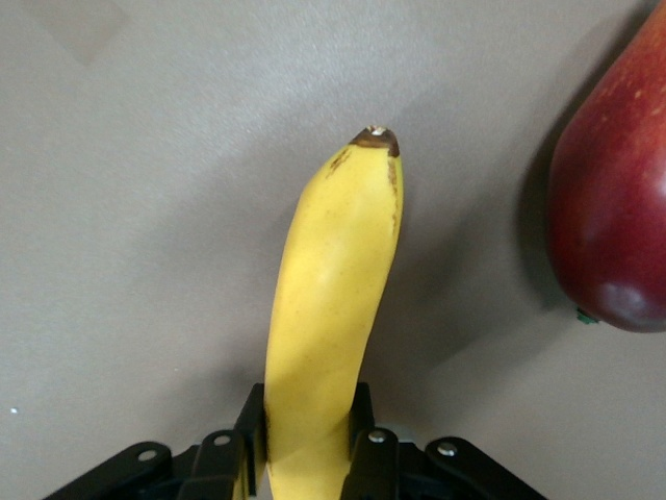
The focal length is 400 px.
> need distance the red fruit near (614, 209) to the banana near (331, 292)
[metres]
0.082 metres
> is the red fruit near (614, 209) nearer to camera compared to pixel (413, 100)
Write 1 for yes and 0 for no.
1
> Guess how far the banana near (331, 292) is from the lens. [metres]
0.123 metres
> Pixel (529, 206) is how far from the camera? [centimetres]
15.3 centimetres
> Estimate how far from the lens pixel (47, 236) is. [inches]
6.1 inches
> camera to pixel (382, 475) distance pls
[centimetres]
9.3 centimetres
